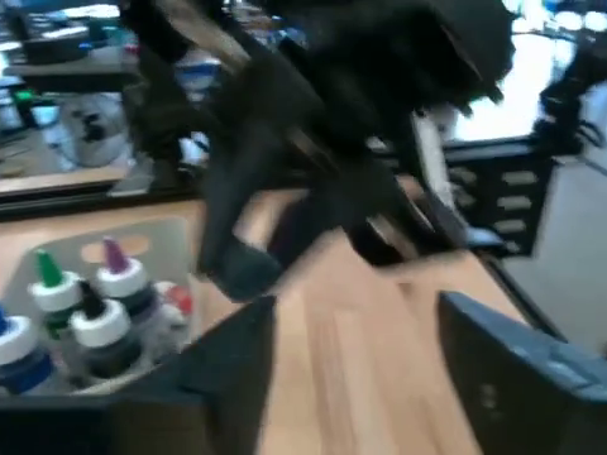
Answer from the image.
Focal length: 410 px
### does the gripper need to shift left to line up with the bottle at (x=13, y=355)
yes

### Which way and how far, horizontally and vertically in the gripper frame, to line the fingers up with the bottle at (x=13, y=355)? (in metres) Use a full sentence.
The sideways and vertical offset from the gripper's axis to the bottle at (x=13, y=355) is 0.185 m to the left and 0.091 m down.

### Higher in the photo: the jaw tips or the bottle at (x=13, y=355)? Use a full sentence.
In the photo, the jaw tips appear higher than the bottle at (x=13, y=355).

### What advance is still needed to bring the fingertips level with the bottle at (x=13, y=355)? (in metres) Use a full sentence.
The gripper's remaining advance to be level with the bottle at (x=13, y=355) is 0.098 m.

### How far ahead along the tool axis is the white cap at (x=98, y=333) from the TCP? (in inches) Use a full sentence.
Along the tool axis, the white cap at (x=98, y=333) sits beyond the tool tip by 4.2 in.

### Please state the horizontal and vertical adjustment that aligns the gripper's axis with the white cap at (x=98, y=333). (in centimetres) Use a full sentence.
The sideways and vertical offset from the gripper's axis to the white cap at (x=98, y=333) is 13.8 cm to the left and 8.1 cm down.

